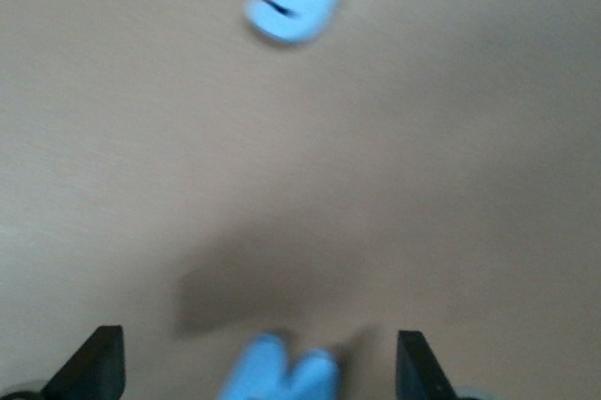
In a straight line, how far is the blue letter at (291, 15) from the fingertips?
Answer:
The gap from the gripper tips to the blue letter at (291, 15) is around 0.114m.
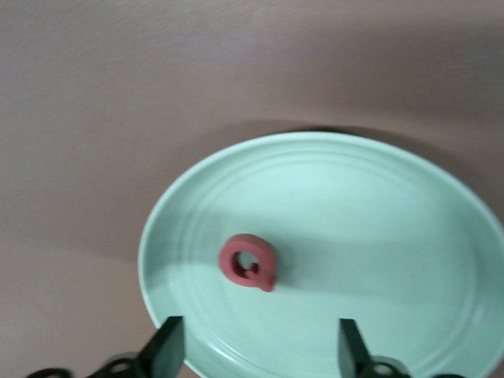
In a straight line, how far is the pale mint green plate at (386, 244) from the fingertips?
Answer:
The gap from the gripper tips to the pale mint green plate at (386, 244) is around 0.082m.
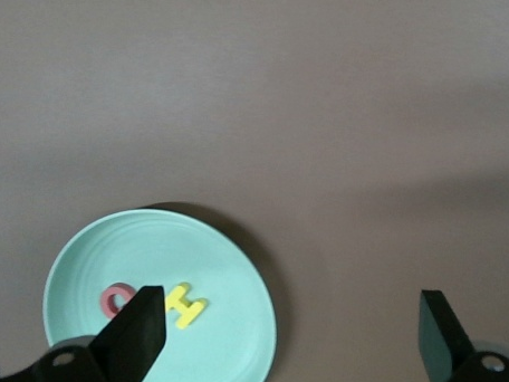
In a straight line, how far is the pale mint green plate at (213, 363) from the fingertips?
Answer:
The gap from the gripper tips to the pale mint green plate at (213, 363) is around 0.265m.
